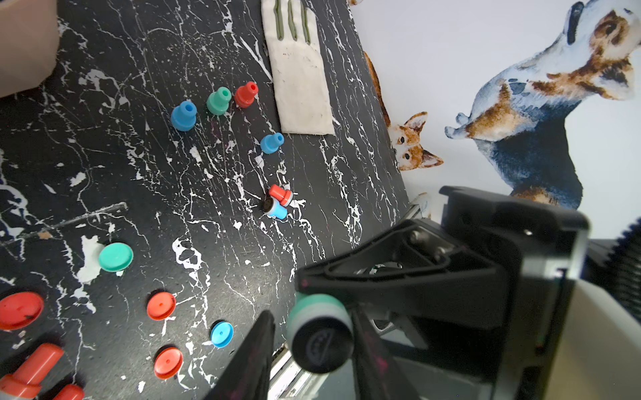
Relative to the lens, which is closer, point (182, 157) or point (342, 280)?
point (342, 280)

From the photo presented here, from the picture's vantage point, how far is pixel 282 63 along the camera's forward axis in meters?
0.390

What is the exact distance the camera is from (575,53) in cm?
39.2

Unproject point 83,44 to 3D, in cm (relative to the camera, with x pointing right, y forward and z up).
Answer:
(-23.6, 23.0, 14.6)

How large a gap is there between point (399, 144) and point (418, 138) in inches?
2.28

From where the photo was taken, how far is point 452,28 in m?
0.493

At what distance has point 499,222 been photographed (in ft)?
0.331

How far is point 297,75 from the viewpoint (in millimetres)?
410

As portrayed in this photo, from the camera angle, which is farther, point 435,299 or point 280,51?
point 280,51

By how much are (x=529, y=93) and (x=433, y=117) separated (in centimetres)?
17.9

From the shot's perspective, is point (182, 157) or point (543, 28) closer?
point (182, 157)

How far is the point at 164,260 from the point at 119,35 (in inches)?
9.53

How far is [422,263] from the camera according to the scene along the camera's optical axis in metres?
0.113

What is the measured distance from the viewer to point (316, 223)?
1.335ft

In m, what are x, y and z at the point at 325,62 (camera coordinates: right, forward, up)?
(0.026, 0.480, 0.266)

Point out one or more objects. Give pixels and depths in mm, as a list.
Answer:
- pale glove (300, 79): 413 mm
- teal stamp (319, 332): 83 mm
- teal cap (116, 256): 222 mm

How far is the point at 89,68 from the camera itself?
0.756ft

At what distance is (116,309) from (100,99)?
0.202 metres
